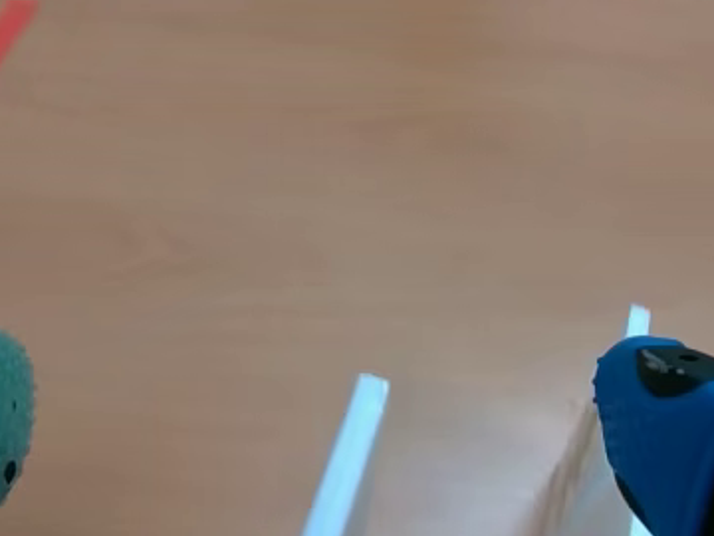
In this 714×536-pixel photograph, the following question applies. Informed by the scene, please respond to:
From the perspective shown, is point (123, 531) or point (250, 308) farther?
point (250, 308)

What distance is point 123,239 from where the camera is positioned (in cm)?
36.1

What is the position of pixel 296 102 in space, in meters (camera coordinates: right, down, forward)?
(-0.033, -0.089, 0.434)

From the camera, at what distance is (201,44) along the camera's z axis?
0.469 m

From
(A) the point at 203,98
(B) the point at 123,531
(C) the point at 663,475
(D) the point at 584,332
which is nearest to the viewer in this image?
(C) the point at 663,475

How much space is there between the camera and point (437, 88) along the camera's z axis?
17.54 inches

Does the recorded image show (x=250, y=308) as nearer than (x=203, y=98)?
Yes

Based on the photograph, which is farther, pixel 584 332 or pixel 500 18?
pixel 500 18

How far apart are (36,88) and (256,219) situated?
0.162 m

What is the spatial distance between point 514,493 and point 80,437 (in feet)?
0.536

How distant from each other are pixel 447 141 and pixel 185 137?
0.445 ft

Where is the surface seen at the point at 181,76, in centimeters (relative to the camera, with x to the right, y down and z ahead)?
(-9.8, -10.6, 44.9)

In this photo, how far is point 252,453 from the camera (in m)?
0.286

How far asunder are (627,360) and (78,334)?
26.6cm

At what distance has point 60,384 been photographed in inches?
12.08

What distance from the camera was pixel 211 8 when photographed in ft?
1.628

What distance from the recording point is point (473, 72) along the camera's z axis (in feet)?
1.499

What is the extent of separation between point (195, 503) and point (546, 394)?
142 millimetres

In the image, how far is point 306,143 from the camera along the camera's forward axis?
1.346 feet

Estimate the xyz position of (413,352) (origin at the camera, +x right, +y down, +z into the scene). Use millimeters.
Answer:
(23, 35, 320)

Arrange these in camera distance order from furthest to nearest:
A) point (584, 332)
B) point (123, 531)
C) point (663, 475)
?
1. point (584, 332)
2. point (123, 531)
3. point (663, 475)

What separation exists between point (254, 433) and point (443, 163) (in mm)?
180

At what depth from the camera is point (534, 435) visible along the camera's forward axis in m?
0.294
